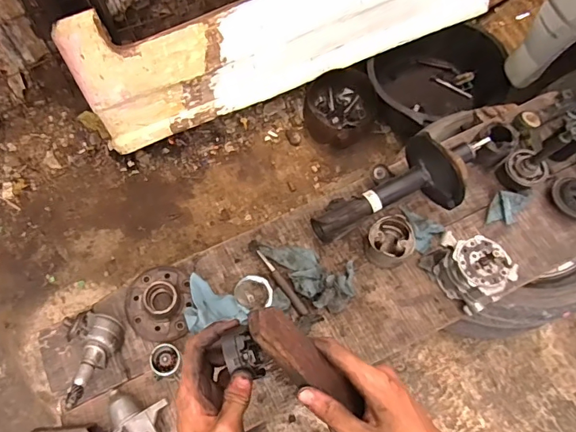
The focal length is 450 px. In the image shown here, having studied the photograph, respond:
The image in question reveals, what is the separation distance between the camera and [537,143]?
105.5 centimetres

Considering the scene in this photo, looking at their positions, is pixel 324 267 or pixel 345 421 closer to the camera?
pixel 345 421

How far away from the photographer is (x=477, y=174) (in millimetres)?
1042

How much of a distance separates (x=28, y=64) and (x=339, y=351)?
143.5 cm

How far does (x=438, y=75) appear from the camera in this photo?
1.75m

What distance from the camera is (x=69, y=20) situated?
1154 millimetres

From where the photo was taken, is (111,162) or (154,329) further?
(111,162)

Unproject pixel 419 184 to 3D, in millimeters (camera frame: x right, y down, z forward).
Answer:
(251, -61, 944)

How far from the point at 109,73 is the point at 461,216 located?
0.98 meters

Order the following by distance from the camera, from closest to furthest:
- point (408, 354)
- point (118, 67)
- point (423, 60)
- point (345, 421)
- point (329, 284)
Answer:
1. point (345, 421)
2. point (329, 284)
3. point (118, 67)
4. point (408, 354)
5. point (423, 60)

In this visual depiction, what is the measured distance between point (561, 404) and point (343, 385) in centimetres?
129.9

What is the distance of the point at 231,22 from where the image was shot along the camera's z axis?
131.2 centimetres

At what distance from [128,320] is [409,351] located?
896 millimetres

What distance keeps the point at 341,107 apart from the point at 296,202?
400mm

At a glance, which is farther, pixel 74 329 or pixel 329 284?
pixel 329 284

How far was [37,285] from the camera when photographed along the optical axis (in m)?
1.30

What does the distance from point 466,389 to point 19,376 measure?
1280mm

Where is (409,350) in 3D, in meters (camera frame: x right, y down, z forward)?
(0.348, 0.397, 1.398)

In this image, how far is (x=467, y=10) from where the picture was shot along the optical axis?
1.60 metres

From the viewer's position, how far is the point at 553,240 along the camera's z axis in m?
1.00

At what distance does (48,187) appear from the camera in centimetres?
142.5

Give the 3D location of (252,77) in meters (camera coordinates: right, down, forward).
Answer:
(-0.122, -0.437, 1.439)

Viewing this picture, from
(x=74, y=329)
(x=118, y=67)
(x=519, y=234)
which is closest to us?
(x=74, y=329)
